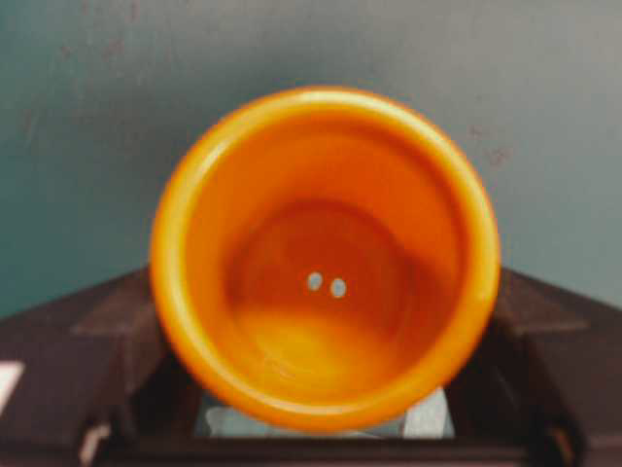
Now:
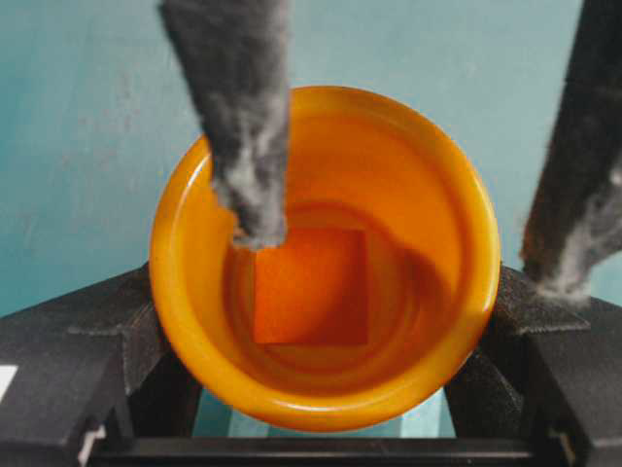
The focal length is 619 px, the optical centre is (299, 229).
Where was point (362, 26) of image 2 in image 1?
out of view
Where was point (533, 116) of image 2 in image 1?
[582, 34]
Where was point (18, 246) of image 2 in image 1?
[27, 164]
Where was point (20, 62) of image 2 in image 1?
out of view
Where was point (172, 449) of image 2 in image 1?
on the gripper
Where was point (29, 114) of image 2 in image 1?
[32, 16]
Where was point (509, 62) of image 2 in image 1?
out of view
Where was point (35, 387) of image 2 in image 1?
moved
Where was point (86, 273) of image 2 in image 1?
[99, 196]
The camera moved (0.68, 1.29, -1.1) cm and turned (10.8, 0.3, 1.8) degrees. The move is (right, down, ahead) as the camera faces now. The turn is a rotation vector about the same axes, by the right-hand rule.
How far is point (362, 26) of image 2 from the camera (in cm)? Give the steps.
Same point in image 1: out of view, so can't triangulate
Depth by eye ≈ 23.4 cm
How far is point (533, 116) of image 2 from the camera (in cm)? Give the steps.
Same point in image 1: (582, 34)
Lens distortion: small
Without the rotation = (582, 34) rotated by (-10.8, -0.3, -1.8) degrees = (562, 148)
Shift in y = 148 − 116 = 32 px
Pixels from centre = 148 − 229 = -81 px
Depth = (focal length × move down − pixels from centre × move ahead) ÷ shift = (619 × 1.29 − (-81) × (-1.1)) ÷ 32 = (798.51 − 89.1) ÷ 32 = 709.41 ÷ 32 = 22.2 cm
